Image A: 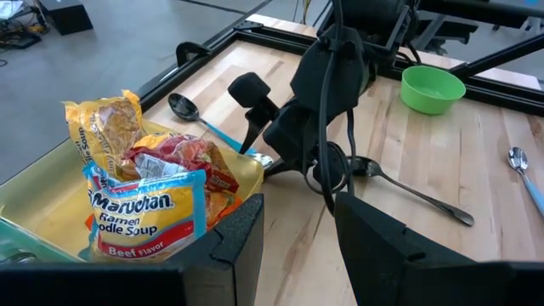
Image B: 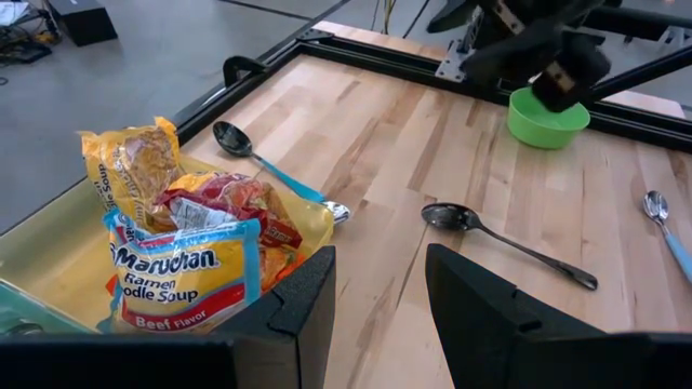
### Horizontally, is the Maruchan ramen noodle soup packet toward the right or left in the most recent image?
left

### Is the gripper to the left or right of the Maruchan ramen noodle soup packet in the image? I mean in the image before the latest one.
right

